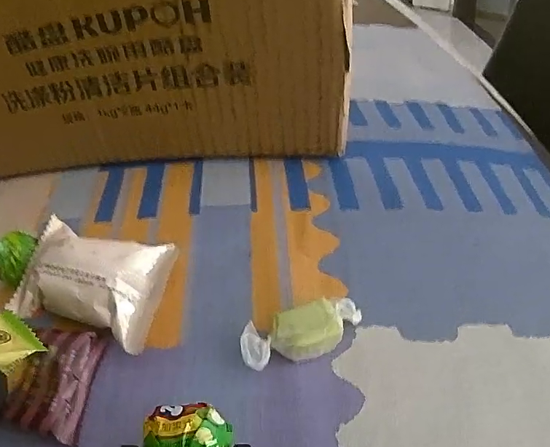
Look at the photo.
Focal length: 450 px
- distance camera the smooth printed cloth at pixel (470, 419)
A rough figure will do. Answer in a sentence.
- It's 14 centimetres away.
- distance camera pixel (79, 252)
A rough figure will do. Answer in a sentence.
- It's 16 centimetres away.
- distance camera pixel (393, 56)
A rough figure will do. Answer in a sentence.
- It's 38 centimetres away.
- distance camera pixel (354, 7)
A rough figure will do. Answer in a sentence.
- It's 51 centimetres away.
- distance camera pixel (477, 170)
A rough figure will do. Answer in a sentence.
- It's 25 centimetres away.
